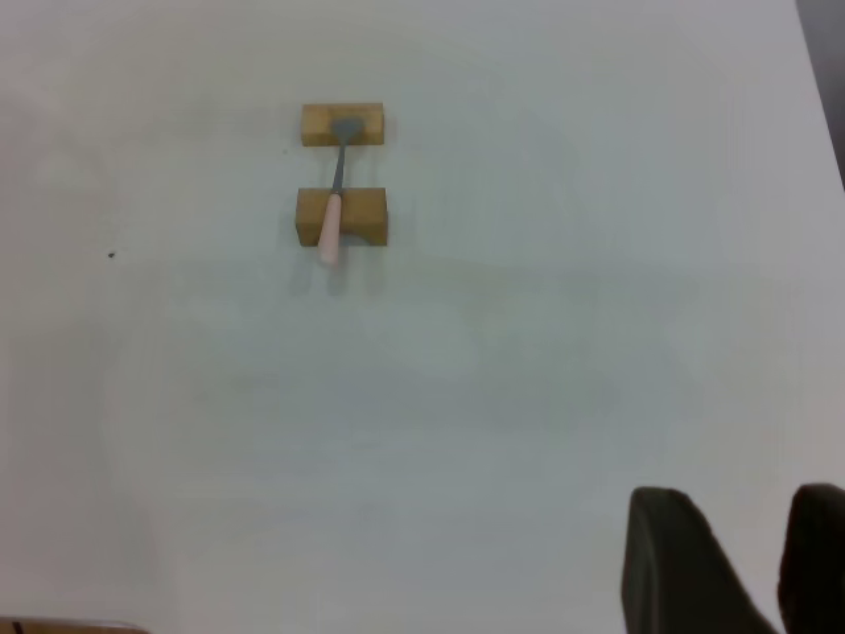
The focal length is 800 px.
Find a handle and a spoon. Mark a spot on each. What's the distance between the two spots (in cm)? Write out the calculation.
Handle: pixel (330, 234), depth ≈ 52.7 cm
Spoon: pixel (345, 128), depth ≈ 58.6 cm
Gap across the image ≈ 8.4 cm
Depth gap = 58.6 − 52.7 = 5.9 cm
Distance = √(gap across the image² + depth gap²) = √(8.4² + 5.9²) = 10.3 cm
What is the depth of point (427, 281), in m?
0.539
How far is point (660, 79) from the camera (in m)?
0.621
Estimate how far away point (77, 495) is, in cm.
47.4
